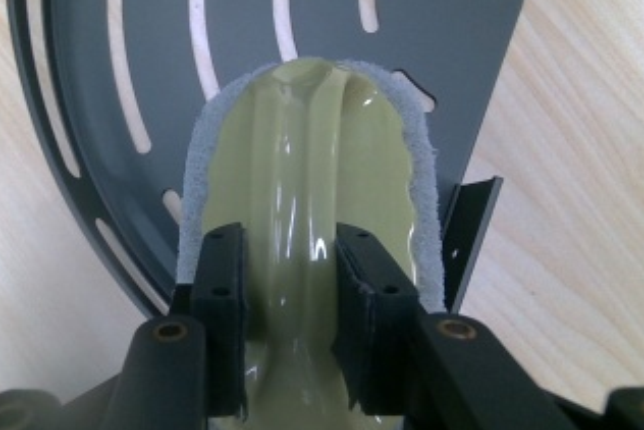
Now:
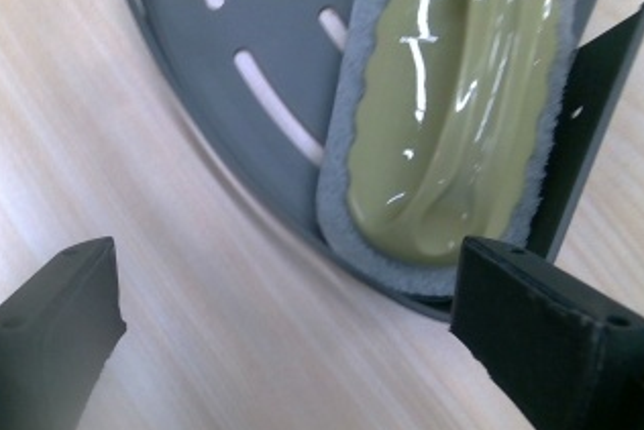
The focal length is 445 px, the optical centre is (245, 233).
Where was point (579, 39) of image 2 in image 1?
[462, 176]
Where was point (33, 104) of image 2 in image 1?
out of view
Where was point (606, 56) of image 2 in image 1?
[472, 215]
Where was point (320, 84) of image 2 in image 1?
hidden
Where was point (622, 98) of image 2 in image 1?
[500, 231]
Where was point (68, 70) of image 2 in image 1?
[13, 208]
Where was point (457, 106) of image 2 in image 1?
hidden
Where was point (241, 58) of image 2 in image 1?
[169, 197]
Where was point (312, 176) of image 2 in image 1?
hidden
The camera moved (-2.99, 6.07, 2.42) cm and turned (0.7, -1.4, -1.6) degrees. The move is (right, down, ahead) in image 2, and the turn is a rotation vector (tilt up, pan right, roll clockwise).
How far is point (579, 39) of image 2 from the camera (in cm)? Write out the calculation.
In image 1: (462, 176)
Lens distortion: small
Without the rotation = (462, 176) rotated by (-0.7, 1.4, 1.6) degrees = (477, 187)
Shift in y = 187 − 39 = 148 px
Pixels from centre = 187 − 233 = -46 px
Depth = (focal length × move down − pixels from centre × move ahead) / shift = (445 × 6.07 − (-46) × 2.42) / 148 = (2701.15 − (-111.32)) / 148 = 2812.47 / 148 = 19.0 cm
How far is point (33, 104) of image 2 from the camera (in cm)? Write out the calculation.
In image 1: out of view, so can't triangulate
Estimated depth ≈ 20.0 cm
